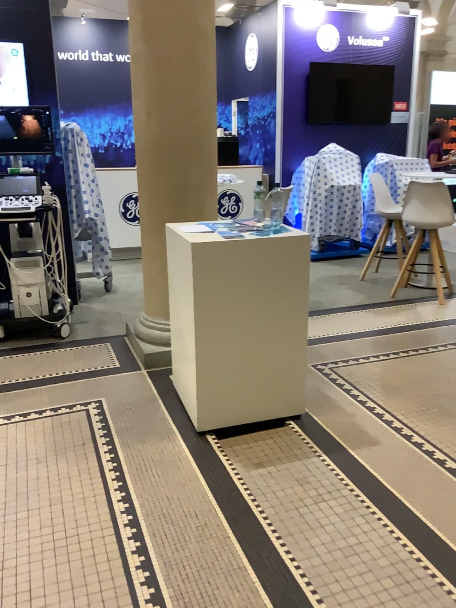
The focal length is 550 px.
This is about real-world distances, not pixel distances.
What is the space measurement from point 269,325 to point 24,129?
2518 mm

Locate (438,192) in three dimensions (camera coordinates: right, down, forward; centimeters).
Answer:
(183, -97, 480)

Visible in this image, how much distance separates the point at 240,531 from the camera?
2111 mm

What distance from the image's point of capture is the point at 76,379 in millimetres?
3453

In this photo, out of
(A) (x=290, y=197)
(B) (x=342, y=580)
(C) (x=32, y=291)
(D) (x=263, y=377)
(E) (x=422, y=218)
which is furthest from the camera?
(E) (x=422, y=218)

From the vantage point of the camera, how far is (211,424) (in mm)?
2796

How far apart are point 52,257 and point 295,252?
219 cm

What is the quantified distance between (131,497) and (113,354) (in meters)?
1.67

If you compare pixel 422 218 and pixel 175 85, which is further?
pixel 422 218

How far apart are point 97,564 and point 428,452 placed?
5.11ft

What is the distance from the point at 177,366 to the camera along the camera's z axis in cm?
308

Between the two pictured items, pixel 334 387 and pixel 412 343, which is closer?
pixel 334 387

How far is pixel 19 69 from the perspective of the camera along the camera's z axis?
4314 millimetres

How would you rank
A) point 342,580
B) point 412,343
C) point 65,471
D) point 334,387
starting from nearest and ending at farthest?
1. point 342,580
2. point 65,471
3. point 334,387
4. point 412,343

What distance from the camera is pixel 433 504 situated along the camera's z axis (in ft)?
7.33

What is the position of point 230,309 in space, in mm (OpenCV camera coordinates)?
(10, 27, 2658)

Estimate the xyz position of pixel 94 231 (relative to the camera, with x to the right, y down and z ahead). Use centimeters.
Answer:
(-120, -65, 499)

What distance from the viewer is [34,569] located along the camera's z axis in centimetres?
193

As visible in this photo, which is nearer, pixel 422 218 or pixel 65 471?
pixel 65 471

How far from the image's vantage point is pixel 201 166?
3.54m

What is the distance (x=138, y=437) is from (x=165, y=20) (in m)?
2.33

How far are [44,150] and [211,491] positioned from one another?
294 centimetres

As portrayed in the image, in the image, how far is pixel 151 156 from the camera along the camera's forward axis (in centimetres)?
340
